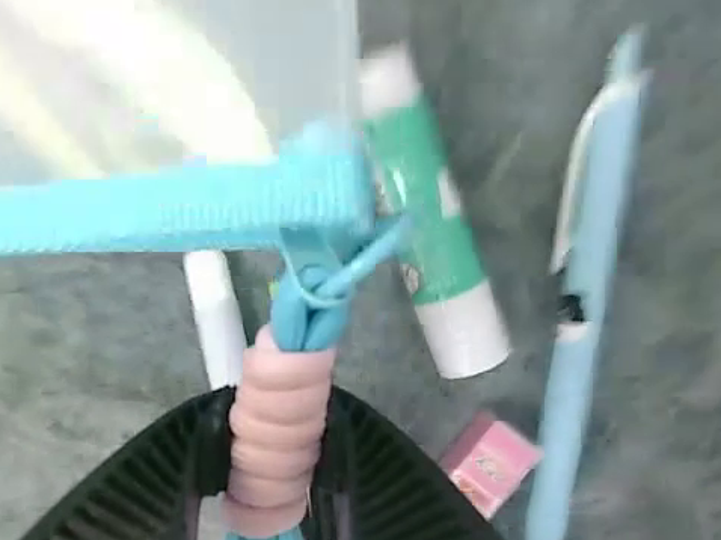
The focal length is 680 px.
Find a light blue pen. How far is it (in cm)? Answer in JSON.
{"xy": [581, 300], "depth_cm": 18.3}
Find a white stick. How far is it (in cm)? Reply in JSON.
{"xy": [214, 316], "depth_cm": 18.2}
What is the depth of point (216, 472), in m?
0.116
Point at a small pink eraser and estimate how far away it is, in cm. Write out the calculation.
Location: (490, 463)
Edges: (458, 438), (518, 487)
Size in pixels = √((518 - 458)² + (487 - 438)²) = 77 px
Real size ≈ 2.1 cm
Depth = focal length · real size / size in pixels = 680 · 2.1 / 77 = 18.5 cm
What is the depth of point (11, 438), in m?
0.195
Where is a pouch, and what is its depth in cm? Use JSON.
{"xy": [91, 76], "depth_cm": 17.4}
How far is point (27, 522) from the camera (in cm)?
20.0
